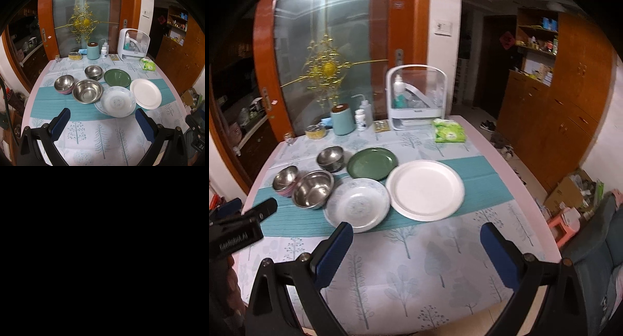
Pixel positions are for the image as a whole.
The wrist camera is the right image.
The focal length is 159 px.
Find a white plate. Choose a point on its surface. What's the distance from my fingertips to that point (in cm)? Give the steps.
Where the fingertips would meet: pixel (418, 221), depth ≈ 12.9 cm
White plate: pixel (425, 190), depth ≈ 46.7 cm
Ahead = object depth - fingertip depth = 46.7 - 12.9 = 33.8 cm
Right of the fingertips ≈ 2.5 cm
Down from the fingertips ≈ 0.0 cm
Distance = √(ahead² + right² + down²) = √(33.8² + 2.5² + 0.0²) = 33.9 cm
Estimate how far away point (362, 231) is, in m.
0.346
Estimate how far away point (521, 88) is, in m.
1.433
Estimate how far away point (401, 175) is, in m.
0.497
